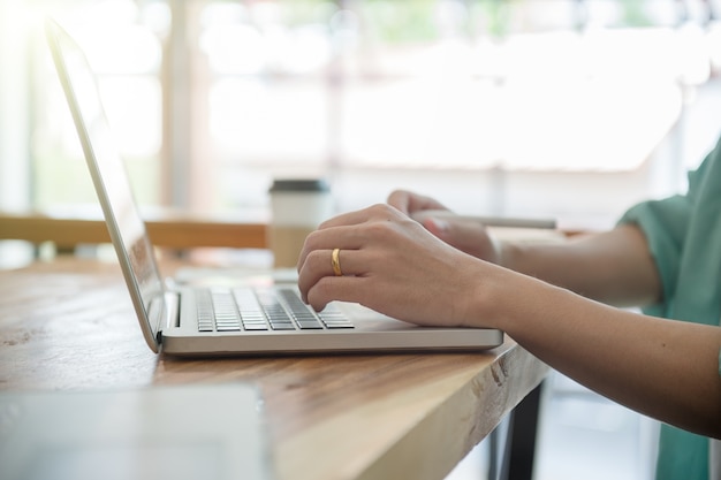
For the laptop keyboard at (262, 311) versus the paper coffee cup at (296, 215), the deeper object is the paper coffee cup.
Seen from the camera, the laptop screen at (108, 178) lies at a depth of 78.7 centimeters.
